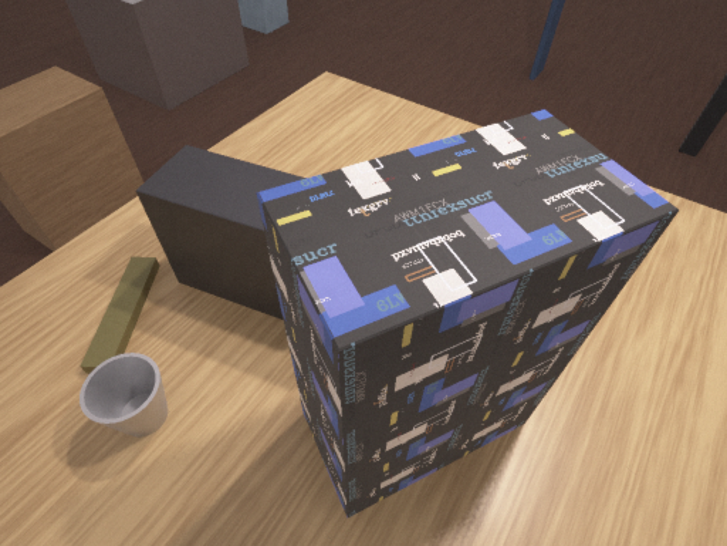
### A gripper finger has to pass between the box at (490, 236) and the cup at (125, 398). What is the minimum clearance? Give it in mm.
105 mm

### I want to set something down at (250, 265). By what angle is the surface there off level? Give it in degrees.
90 deg

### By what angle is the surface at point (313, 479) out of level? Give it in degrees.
0 deg

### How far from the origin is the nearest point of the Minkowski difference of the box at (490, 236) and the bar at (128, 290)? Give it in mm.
177 mm

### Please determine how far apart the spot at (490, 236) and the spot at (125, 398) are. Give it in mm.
344 mm

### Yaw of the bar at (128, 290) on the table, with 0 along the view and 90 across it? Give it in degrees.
1 deg

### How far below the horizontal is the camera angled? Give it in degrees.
50 deg

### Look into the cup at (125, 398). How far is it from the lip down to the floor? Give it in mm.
47 mm

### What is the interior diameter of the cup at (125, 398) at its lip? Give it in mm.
52 mm

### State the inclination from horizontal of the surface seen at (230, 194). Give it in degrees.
0 deg

